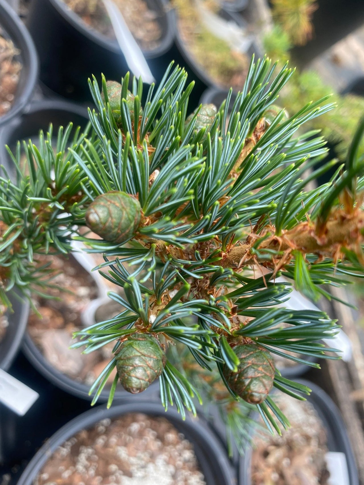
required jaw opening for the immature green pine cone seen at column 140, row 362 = 2.4 cm
